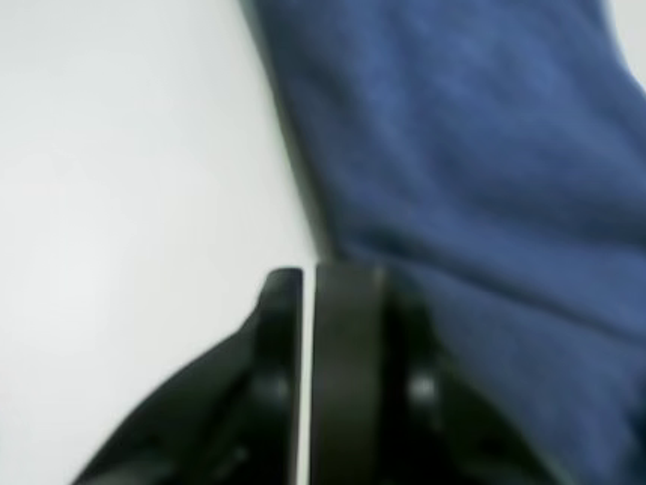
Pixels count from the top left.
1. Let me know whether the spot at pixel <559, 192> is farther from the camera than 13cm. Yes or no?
Yes
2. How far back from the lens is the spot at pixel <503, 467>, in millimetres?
79
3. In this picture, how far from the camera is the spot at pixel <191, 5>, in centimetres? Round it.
22
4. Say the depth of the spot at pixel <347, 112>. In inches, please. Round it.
9
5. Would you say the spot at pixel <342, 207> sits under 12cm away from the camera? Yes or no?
No
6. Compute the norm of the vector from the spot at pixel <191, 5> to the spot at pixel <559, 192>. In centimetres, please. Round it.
13
